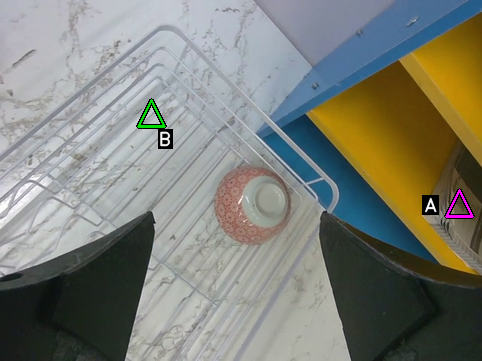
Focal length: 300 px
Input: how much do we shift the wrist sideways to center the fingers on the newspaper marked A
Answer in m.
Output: right 0.323 meters
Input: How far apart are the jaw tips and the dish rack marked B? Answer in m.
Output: approximately 0.325 meters
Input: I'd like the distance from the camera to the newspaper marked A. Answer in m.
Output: approximately 0.424 meters
